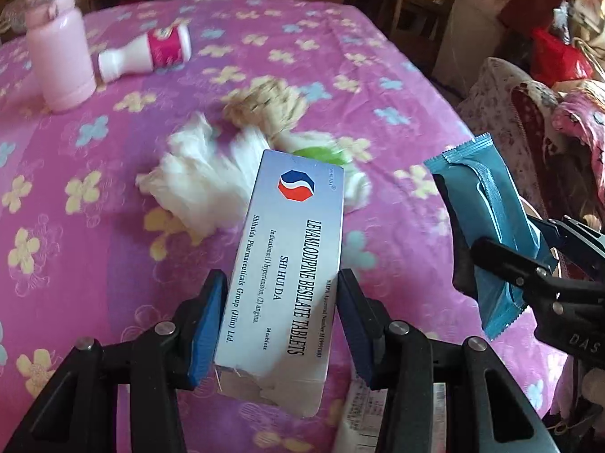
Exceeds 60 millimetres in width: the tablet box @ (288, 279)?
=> no
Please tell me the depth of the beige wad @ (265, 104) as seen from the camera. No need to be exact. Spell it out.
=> two hundred eleven millimetres
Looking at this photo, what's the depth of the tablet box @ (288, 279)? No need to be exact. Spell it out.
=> one hundred eleven millimetres
